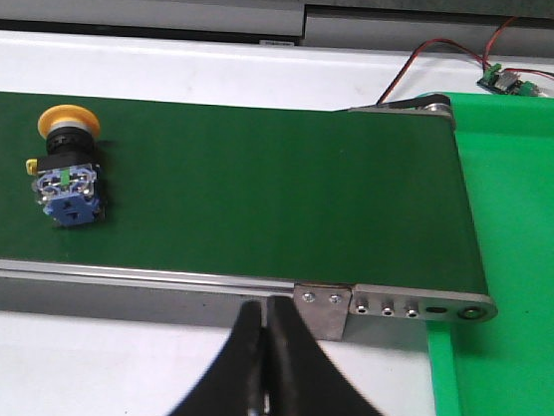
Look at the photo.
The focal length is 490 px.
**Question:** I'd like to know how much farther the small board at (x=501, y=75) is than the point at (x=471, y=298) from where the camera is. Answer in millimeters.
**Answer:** roughly 222 mm

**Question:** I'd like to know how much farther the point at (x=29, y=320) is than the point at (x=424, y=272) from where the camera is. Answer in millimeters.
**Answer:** roughly 48 mm

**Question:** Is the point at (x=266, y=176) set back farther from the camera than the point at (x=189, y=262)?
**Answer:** yes

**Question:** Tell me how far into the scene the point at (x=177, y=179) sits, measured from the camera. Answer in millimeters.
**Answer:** roughly 328 mm

